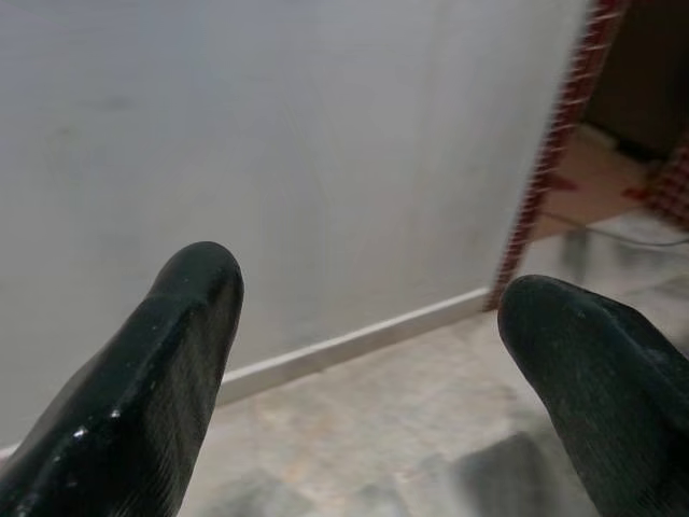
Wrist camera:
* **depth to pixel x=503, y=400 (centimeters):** 100.6
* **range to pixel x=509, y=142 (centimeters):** 88.1
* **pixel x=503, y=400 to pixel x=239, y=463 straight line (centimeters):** 59.9
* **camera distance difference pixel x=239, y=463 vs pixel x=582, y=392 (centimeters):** 80.6
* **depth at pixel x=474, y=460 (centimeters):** 90.4
